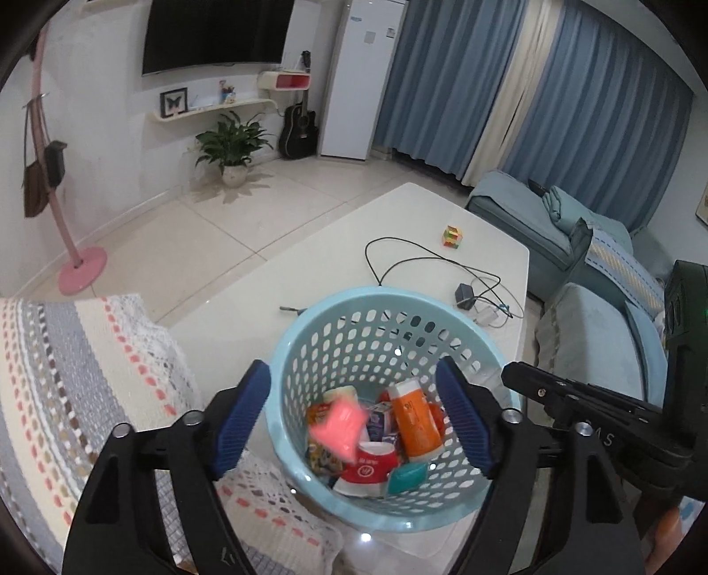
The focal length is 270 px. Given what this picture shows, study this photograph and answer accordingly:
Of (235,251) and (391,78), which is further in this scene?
(391,78)

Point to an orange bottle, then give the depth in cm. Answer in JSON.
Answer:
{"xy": [416, 420], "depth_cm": 31.4}

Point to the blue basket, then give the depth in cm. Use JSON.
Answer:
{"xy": [385, 318], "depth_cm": 34.1}

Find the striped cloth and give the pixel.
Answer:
(66,376)

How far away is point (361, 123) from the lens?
6.826 ft

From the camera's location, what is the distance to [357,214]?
0.93 meters

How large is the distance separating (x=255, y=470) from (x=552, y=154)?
2585mm

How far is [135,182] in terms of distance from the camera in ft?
3.79

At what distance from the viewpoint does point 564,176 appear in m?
1.64

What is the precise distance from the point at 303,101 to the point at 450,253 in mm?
1987

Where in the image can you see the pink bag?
[338,427]

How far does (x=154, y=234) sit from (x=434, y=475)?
166.1 cm

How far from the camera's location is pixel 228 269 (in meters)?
1.17

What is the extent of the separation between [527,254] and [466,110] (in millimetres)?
1642

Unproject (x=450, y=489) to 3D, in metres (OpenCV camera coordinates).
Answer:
(0.100, 0.207, 0.218)

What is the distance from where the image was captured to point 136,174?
44.37 inches

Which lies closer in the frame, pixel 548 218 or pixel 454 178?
pixel 548 218

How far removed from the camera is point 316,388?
367 millimetres

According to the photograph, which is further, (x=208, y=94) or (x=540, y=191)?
(x=540, y=191)

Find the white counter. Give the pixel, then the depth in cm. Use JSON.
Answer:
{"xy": [309, 265], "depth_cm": 69.9}

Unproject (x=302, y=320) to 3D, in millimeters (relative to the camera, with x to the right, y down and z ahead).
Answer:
(-53, 27, 272)

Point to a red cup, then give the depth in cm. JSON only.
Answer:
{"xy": [369, 464], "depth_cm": 28.4}

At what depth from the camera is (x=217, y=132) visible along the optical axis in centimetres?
139.0
